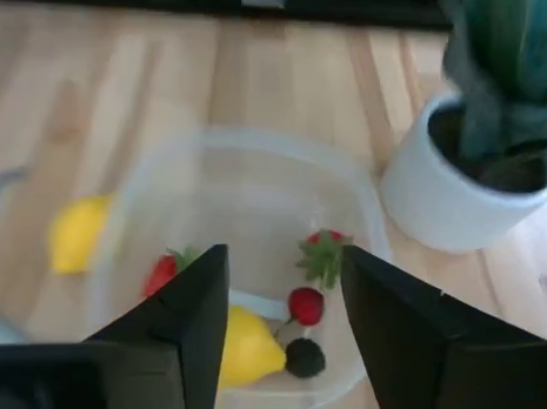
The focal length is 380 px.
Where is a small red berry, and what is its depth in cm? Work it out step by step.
Position in the image: (304, 303)
Opposite edges: (306, 287), (306, 326)
Apparent size = 326 - 287 = 39 px
Actual size: about 2.3 cm
Distance from the camera = focal length * actual size / apparent size = 380 * 2.3 / 39 = 22.4 cm
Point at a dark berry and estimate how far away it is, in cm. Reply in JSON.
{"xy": [304, 356], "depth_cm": 21.7}
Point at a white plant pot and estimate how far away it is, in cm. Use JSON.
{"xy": [472, 179], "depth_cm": 23.9}
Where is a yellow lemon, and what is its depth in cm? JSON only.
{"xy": [241, 346], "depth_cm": 19.5}
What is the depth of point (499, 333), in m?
0.062
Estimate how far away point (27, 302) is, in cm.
24.0
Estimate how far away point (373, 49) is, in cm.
40.3
